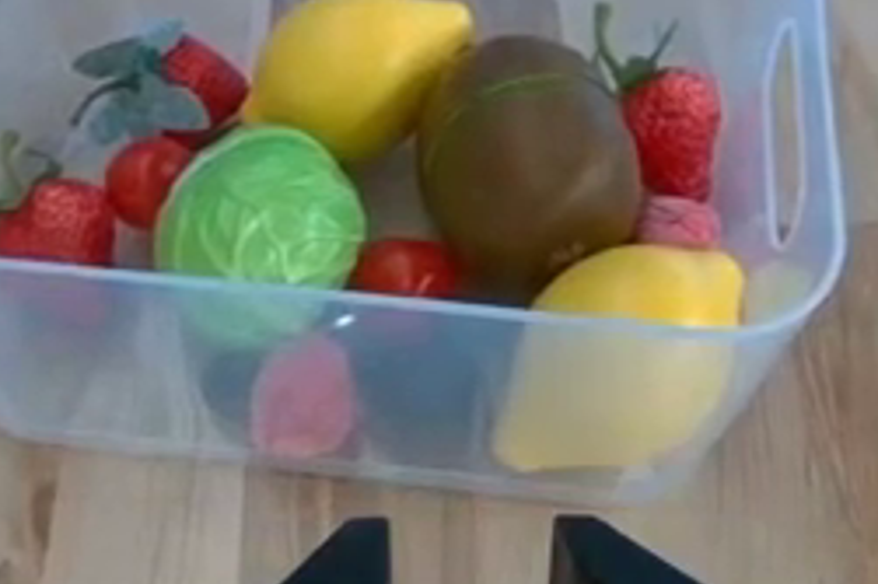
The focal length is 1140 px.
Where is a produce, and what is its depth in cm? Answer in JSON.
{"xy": [362, 47], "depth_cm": 28.3}
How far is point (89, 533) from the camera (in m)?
0.260
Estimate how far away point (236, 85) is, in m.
0.309
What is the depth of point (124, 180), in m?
0.286
